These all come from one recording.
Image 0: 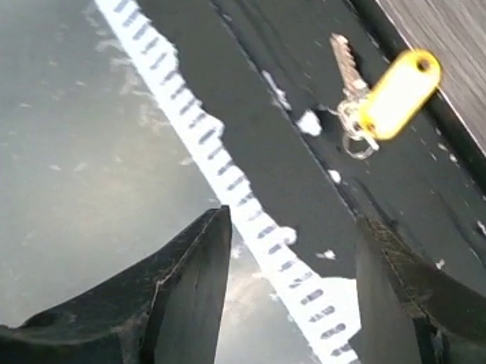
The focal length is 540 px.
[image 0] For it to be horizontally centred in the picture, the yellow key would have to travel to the left.
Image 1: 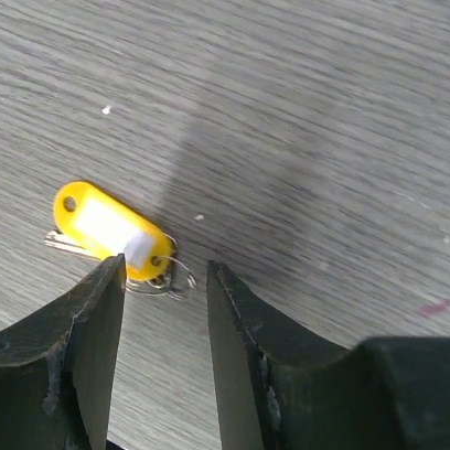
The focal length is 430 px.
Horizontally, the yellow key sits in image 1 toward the left.
